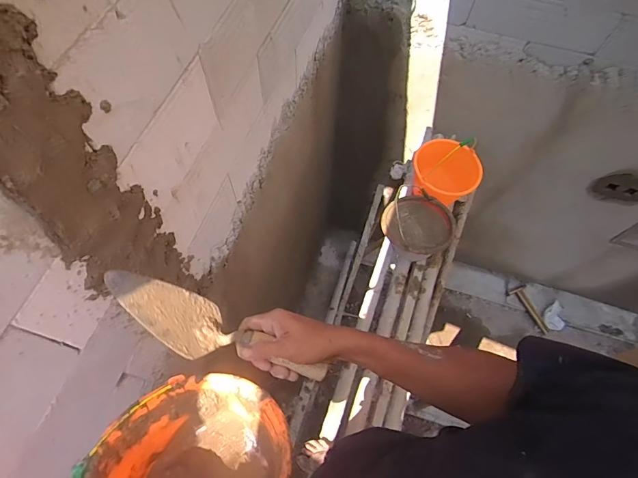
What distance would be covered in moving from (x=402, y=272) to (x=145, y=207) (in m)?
1.099

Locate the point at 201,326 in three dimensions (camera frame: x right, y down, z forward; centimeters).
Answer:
(-15.8, 11.7, 51.1)

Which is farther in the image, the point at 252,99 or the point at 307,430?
the point at 307,430

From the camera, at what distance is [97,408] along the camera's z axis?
818mm

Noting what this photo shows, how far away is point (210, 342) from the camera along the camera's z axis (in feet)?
1.658

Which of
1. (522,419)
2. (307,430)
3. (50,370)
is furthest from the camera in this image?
(307,430)

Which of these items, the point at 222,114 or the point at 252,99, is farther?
the point at 252,99

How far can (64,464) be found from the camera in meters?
0.749

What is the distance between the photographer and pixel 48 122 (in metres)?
0.484

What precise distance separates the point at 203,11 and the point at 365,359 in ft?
2.343

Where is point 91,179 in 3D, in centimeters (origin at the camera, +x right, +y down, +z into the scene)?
(-34.8, -9.0, 58.4)

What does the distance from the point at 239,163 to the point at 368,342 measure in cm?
85.2

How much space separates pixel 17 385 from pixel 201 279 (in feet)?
1.907

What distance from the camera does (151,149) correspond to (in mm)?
726

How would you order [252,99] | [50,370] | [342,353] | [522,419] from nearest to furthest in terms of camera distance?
[522,419] → [342,353] → [50,370] → [252,99]

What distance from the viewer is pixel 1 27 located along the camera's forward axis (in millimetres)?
401

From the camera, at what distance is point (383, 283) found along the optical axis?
157.4 cm

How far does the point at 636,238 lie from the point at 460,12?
4.939 ft

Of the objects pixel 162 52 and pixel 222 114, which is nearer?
pixel 162 52

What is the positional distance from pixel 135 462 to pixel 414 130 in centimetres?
216.1

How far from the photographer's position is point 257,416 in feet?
2.236

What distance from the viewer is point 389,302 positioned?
155.6 cm

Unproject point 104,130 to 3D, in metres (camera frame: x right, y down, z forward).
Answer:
(-0.336, -0.169, 0.597)
